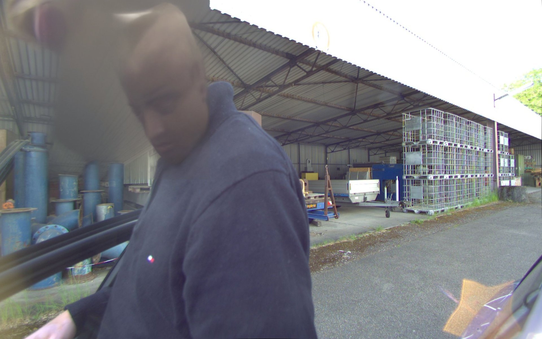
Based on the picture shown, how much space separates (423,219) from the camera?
812 centimetres

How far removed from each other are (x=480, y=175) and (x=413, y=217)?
23.8 feet

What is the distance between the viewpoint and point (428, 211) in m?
9.62

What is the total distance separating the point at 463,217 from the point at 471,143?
6416 mm

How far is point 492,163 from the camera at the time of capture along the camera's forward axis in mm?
13677

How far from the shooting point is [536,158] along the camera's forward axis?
26320 mm

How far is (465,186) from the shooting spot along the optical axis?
1140cm

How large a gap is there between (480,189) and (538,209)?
2751 mm

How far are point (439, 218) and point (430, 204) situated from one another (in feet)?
5.88

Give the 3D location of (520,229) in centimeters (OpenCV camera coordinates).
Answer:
(643, 155, 712)

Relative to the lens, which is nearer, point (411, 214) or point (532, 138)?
point (411, 214)

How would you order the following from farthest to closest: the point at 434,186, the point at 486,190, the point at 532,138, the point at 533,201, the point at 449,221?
the point at 532,138 → the point at 486,190 → the point at 533,201 → the point at 434,186 → the point at 449,221

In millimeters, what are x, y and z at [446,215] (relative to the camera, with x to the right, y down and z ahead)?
(5688, 1510, 8916)

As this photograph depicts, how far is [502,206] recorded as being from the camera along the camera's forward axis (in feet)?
37.2

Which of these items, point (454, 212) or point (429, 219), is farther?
point (454, 212)

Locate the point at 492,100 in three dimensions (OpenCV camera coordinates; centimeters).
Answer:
(1080, -304, 1347)

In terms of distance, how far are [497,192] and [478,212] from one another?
574 centimetres

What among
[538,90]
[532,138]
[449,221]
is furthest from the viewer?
[538,90]

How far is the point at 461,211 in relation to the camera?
32.3 ft

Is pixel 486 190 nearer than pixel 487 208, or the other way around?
pixel 487 208

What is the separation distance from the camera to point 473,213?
9451 millimetres

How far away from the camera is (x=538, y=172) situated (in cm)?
2670

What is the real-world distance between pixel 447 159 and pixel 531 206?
3.94 metres
